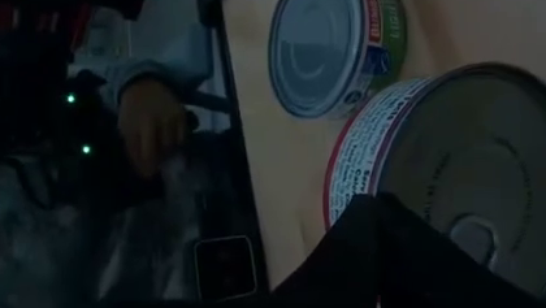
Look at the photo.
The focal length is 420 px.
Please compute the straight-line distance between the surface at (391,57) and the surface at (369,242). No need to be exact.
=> 150 mm
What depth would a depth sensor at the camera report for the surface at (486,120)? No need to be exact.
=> 119 mm
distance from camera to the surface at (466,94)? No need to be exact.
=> 116 mm
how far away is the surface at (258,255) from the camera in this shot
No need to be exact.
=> 325 mm
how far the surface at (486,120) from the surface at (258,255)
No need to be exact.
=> 236 mm
